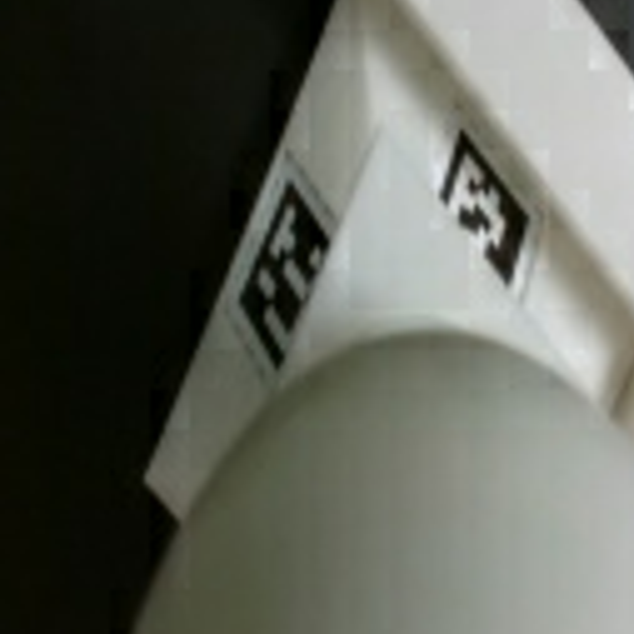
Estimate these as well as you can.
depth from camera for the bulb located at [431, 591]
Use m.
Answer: 0.062
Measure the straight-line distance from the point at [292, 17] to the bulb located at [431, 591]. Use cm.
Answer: 13.9
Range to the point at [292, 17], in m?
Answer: 0.190
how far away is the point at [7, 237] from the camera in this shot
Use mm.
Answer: 198
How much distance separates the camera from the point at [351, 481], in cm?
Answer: 6.6
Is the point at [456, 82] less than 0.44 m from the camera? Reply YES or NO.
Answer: YES
